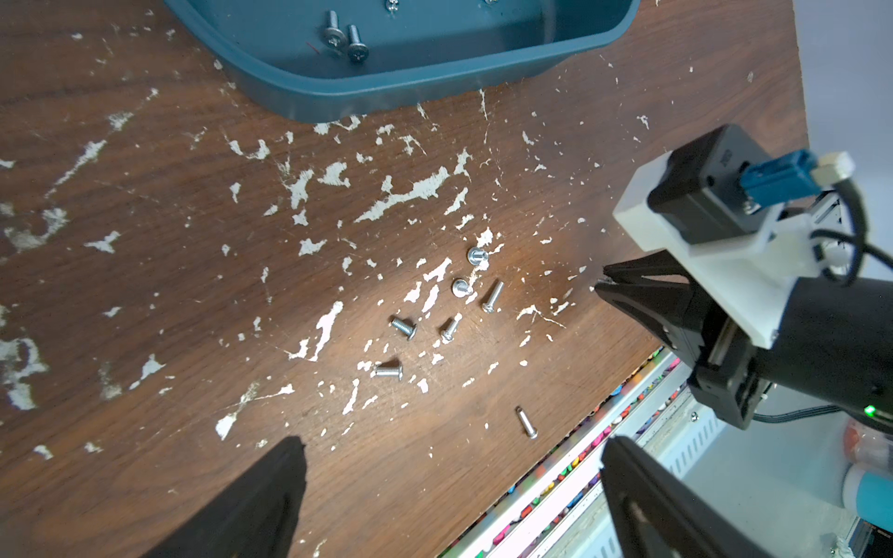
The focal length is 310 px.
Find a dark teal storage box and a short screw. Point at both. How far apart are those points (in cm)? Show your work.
Dark teal storage box: pixel (448, 47), depth ≈ 20.0 cm
Short screw: pixel (522, 415), depth ≈ 24.0 cm
Gap across the image ≈ 24.4 cm
Depth gap = 24.0 - 20.0 = 4.0 cm
Straight-line distance = √(gap across the image² + depth gap²) = √(24.4² + 4.0²) = 24.7 cm
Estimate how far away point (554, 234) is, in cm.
24.9
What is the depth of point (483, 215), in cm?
22.1
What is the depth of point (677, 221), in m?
0.129
